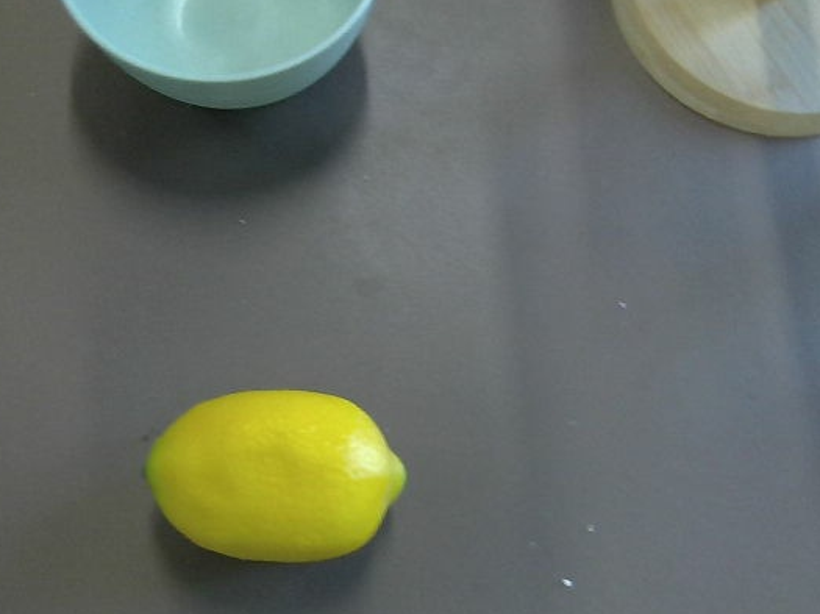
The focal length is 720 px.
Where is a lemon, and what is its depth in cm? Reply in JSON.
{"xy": [266, 475], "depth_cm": 23.6}
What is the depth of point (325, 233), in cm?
31.8
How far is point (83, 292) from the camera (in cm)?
31.1
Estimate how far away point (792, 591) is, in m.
0.289
